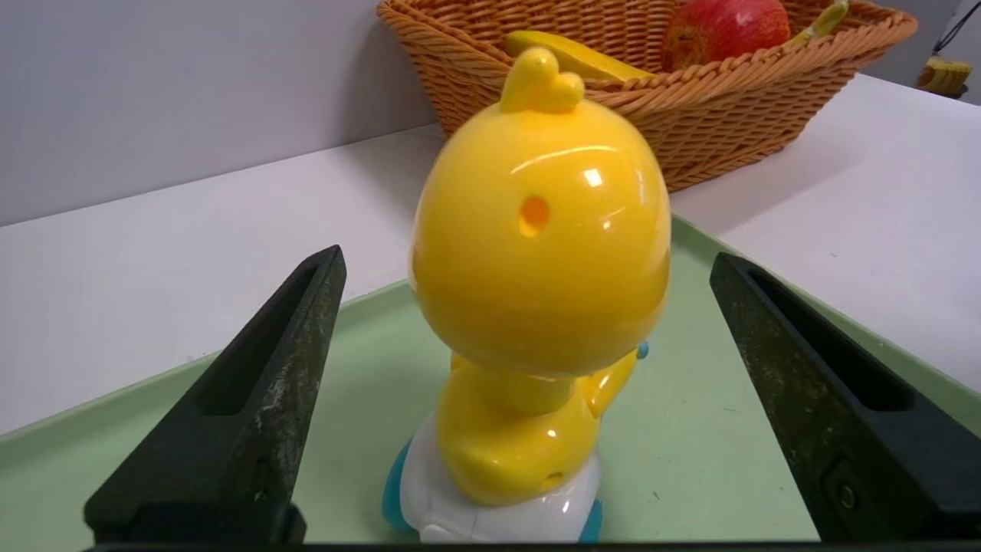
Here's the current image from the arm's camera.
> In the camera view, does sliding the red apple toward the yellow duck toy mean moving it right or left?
left
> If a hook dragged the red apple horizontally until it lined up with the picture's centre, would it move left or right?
left
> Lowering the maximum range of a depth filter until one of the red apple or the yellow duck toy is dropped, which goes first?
the red apple
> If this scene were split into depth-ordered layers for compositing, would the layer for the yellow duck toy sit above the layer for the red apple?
yes
